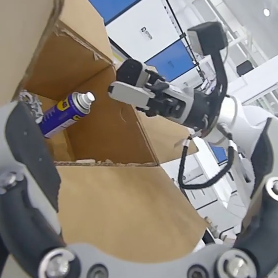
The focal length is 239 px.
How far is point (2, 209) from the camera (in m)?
0.070
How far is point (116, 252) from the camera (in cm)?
18.3
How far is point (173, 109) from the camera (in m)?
0.319
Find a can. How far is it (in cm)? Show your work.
Location: (67, 112)
Endpoints: (59, 101), (74, 123)
Span in the image = sqrt((74 - 59)^2 + (123 - 101)^2) = 27 px
Physical span ≈ 4.5 cm
Depth = focal length * physical span / span in the image = 239 * 4.5 / 27 = 39.8 cm
